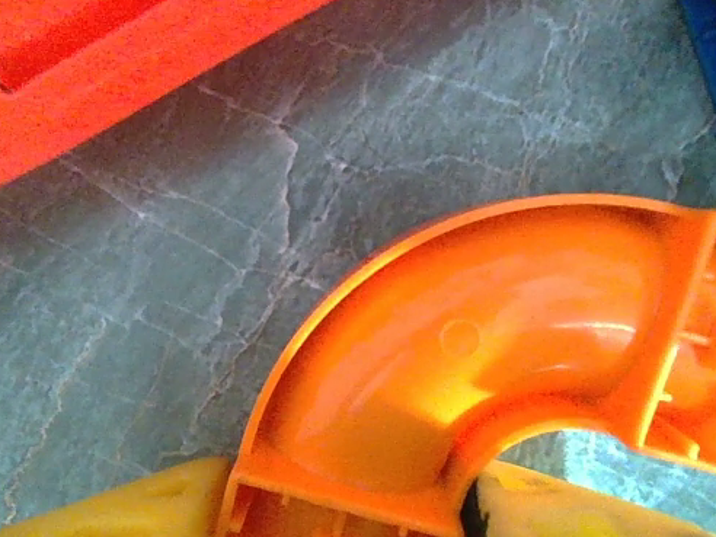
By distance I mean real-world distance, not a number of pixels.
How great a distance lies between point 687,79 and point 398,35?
0.142ft

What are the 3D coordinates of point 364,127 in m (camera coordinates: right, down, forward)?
(0.001, -0.021, 0.087)

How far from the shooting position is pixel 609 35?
0.279 feet

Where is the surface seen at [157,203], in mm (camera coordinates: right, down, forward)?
(-31, -10, 89)

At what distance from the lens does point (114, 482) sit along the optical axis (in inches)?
3.69

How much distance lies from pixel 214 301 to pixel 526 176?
0.170ft

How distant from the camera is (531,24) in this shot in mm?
85

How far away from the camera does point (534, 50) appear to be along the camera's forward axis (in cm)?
8.5

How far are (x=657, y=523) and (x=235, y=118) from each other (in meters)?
0.078

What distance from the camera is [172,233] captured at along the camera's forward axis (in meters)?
0.089

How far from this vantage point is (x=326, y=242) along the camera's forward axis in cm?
8.9

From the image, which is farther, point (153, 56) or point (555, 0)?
point (555, 0)

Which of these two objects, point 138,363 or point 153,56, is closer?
point 153,56

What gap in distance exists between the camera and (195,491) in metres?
0.077

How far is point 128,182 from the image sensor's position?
0.290 ft

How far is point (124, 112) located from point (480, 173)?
51 millimetres

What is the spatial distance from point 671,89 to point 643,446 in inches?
2.04

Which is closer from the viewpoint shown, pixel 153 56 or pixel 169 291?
pixel 153 56

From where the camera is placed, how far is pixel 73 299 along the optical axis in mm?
90

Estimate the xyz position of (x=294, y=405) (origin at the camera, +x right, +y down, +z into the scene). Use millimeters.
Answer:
(-9, 19, 78)
